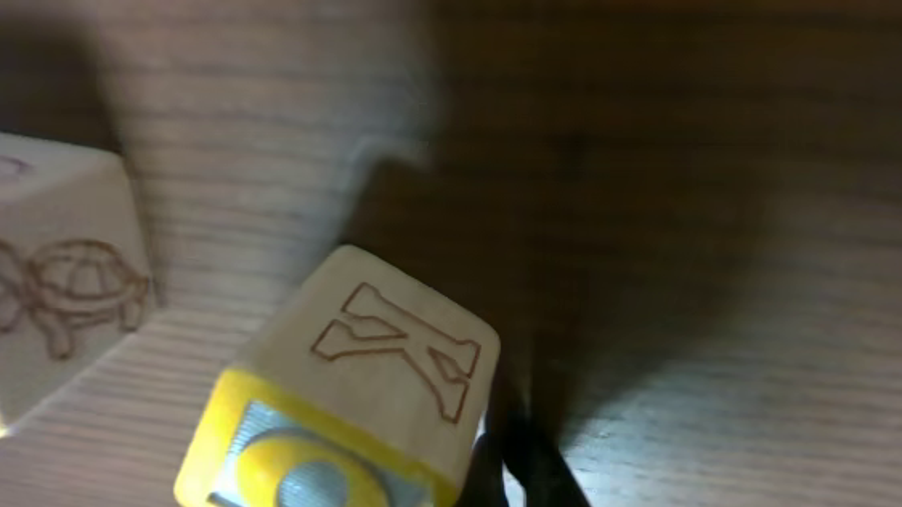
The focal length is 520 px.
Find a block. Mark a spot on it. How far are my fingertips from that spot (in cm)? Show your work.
Where the fingertips would meet: pixel (500, 477), depth ≈ 9.5 cm
Block: pixel (323, 472), depth ≈ 6.5 cm
Ahead = object depth - fingertip depth = 6.5 - 9.5 = -3.0 cm
Right of the fingertips ≈ -2.2 cm
Down from the fingertips ≈ -1.2 cm
Total distance = √(ahead² + right² + down²) = √((-3.0)² + (-2.2)² + (-1.2)²) = 3.9 cm
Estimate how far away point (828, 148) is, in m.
0.06
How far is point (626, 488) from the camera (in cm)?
9.7
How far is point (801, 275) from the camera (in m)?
0.07
